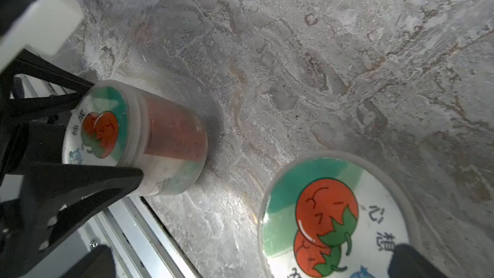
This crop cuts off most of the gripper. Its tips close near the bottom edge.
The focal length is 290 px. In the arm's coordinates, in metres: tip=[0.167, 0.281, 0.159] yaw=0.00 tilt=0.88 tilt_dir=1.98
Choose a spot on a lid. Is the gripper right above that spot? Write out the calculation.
Lid: at (335, 223)
Going straight down, the gripper lands at: (312, 240)
Gap right in the image: about 0.013 m
Gap up in the image: about 0.009 m
Image right, in the arm's axes = (cos(yaw), sin(yaw)) = (cos(0.00), sin(0.00)) = (1.000, 0.000)
Image up, in the arm's axes = (-sin(yaw), cos(yaw)) = (0.000, 1.000)
Move = gap right * image right + gap up * image up = 0.013 * (1.000, 0.000) + 0.009 * (0.000, 1.000) = (0.013, 0.009) m
New position = tip + move = (0.167, 0.281) + (0.013, 0.009) = (0.180, 0.290) m
Distance to move = sqrt(0.013^2 + 0.009^2) = 0.016 m
Lined up (within 0.02 m)? 0.016 < 0.02, so yes
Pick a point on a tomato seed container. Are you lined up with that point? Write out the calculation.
Tomato seed container: at (127, 127)
Going straight down, the gripper lands at: (312, 240)
Gap right in the image: about -0.124 m
Gap up in the image: about 0.065 m
Image right, in the arm's axes = (cos(yaw), sin(yaw)) = (cos(0.00), sin(0.00)) = (1.000, 0.000)
Image up, in the arm's axes = (-sin(yaw), cos(yaw)) = (0.000, 1.000)
Move = gap right * image right + gap up * image up = -0.124 * (1.000, 0.000) + 0.065 * (0.000, 1.000) = (-0.124, 0.065) m
New position = tip + move = (0.167, 0.281) + (-0.124, 0.065) = (0.043, 0.346) m
Distance to move = sqrt((-0.124)^2 + 0.065^2) = 0.140 m
Lined up (within 0.02 m)? 0.140 >= 0.02, so no
